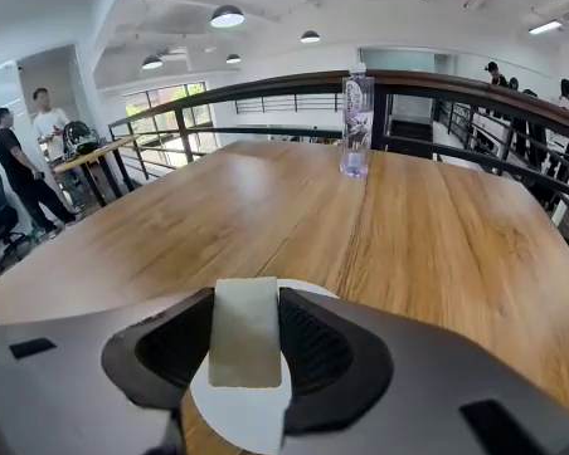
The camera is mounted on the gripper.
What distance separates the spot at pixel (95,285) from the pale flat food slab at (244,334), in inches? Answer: Roughly 10.4 inches.
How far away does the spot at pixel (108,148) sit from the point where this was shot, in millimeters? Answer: Roughly 1100 millimeters.
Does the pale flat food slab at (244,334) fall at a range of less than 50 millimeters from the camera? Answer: No.
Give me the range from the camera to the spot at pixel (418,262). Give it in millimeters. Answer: Roughly 227 millimeters.
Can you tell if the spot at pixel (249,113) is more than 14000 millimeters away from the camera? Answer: No.
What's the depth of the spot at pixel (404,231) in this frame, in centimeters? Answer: Roughly 27.0 centimeters.
